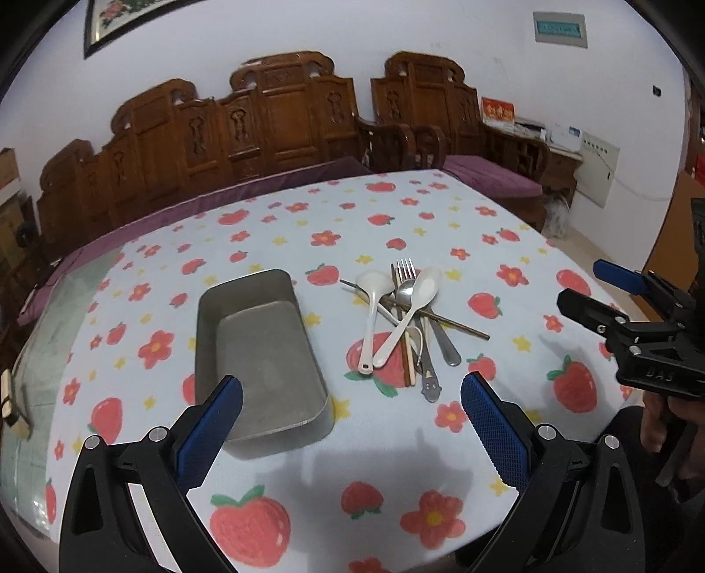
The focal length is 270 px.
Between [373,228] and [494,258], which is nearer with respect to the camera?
[494,258]

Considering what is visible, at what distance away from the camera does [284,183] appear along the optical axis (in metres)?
1.064

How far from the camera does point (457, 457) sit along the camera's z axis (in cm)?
20.7

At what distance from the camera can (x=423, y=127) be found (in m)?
0.839

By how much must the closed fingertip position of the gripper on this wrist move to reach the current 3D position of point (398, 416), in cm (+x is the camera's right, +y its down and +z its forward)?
(4.5, 7.9, 11.4)

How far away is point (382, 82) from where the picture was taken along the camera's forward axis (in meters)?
1.095

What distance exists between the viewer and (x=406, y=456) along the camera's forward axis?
0.214 m

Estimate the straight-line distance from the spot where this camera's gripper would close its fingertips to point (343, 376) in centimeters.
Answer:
15.9

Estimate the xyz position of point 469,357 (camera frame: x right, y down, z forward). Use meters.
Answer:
(0.136, 0.066, 0.287)

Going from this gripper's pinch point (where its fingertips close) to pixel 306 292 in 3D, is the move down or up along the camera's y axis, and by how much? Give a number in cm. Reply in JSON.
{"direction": "up", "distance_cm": 4.5}

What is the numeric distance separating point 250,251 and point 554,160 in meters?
1.658

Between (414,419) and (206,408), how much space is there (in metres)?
0.210

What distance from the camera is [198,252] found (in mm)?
491

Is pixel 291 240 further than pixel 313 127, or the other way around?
pixel 313 127

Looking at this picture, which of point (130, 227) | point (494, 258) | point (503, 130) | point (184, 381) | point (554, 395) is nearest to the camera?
point (554, 395)

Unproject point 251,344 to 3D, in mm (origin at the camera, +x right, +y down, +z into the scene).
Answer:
(-123, 55, 314)

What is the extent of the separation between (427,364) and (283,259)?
0.291 m

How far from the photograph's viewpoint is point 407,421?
24.0 centimetres

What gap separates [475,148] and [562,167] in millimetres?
580

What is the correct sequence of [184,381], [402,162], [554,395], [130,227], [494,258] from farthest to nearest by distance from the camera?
[130,227], [402,162], [494,258], [184,381], [554,395]

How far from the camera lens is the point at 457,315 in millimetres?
335

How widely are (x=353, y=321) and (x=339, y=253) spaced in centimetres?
15.3

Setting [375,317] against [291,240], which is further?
[291,240]

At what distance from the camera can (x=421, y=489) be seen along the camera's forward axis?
18.9 cm

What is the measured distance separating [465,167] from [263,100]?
40.66 inches

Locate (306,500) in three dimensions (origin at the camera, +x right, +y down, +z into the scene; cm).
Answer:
(-4.0, 17.6, 18.7)

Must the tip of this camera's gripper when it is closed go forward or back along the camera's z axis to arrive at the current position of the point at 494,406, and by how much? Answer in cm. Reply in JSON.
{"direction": "back", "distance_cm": 4.7}
